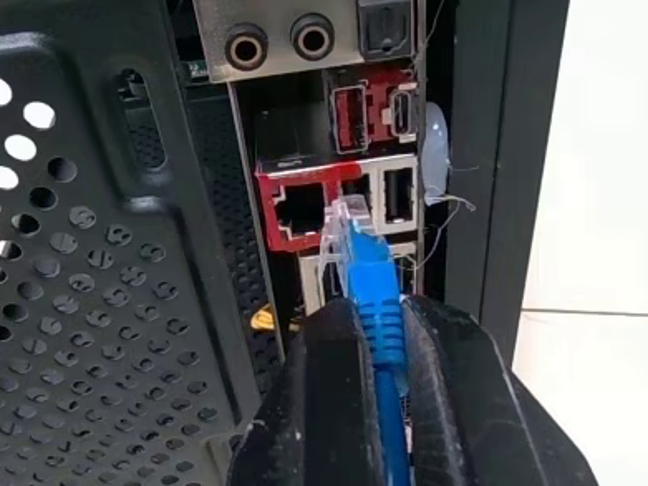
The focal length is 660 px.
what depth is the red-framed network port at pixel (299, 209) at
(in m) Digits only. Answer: 0.140
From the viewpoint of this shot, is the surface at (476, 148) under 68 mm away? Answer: no
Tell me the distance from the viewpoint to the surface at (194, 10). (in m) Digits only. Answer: 0.111
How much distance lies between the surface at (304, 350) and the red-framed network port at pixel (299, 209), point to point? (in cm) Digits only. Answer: 6.5
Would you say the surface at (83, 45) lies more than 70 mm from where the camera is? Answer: yes
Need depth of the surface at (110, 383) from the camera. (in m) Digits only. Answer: 0.154
